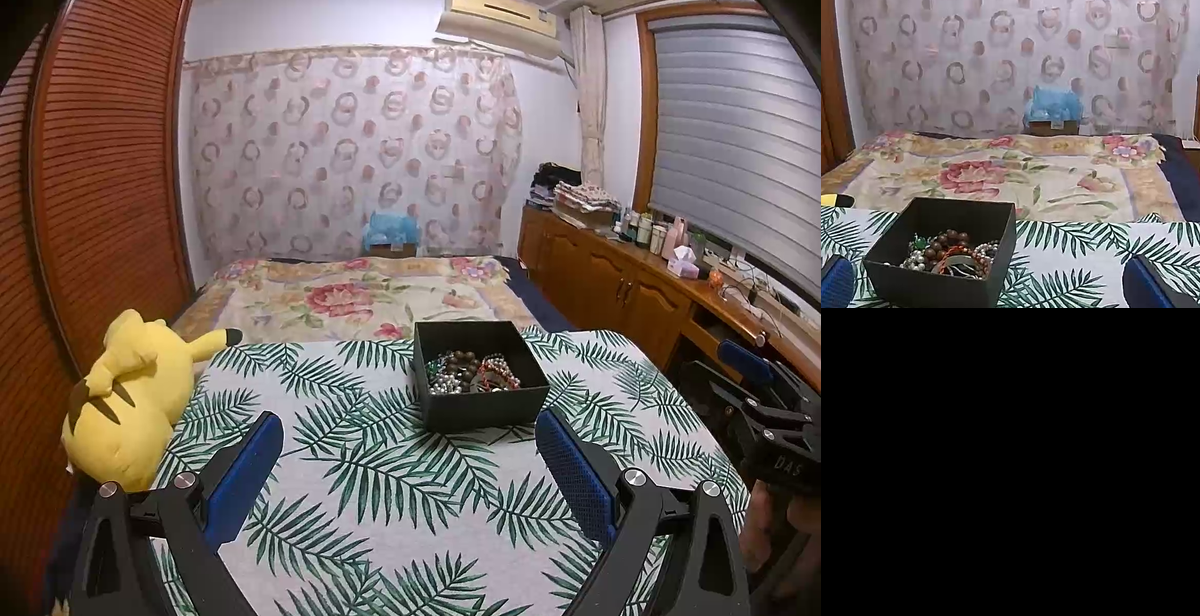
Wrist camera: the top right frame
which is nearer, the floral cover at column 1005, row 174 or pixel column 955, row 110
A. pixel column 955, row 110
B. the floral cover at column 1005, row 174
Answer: B
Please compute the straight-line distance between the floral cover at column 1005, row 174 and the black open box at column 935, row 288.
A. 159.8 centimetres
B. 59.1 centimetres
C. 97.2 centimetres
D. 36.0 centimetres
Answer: C
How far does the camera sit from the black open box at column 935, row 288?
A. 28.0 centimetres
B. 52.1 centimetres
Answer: A
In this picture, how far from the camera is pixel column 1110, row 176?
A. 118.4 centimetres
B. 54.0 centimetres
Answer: A
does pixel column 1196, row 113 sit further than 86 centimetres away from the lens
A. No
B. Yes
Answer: B
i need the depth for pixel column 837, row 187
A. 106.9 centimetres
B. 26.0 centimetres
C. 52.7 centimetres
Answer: A
